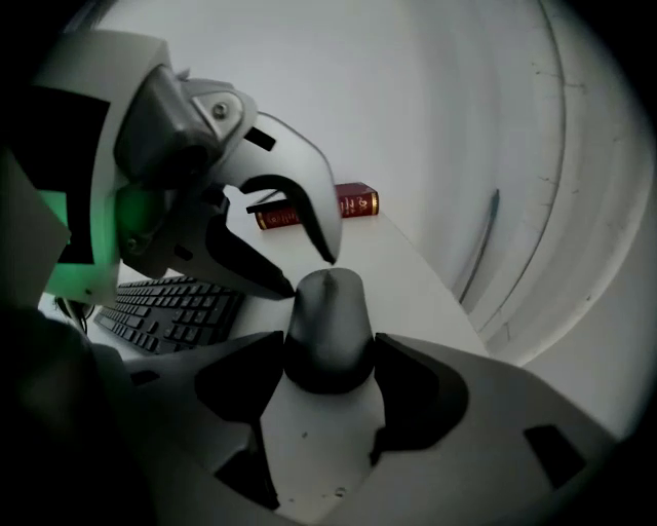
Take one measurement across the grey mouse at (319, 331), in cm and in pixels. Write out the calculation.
True size ≈ 5.0 cm
Opposite edges: (287, 331), (371, 331)
Apparent size = 371 − 287 = 84 px
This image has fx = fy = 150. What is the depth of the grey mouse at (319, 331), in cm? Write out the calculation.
Distance = focal length × true size / apparent size = 150 × 5.0 / 84 = 8.9 cm
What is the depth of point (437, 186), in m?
0.43
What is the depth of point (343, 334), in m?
0.08
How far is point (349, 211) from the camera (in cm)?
31.2
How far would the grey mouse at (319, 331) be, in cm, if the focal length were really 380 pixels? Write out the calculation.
Distance = focal length × true size / apparent size = 380 × 5.0 / 84 = 22.6 cm
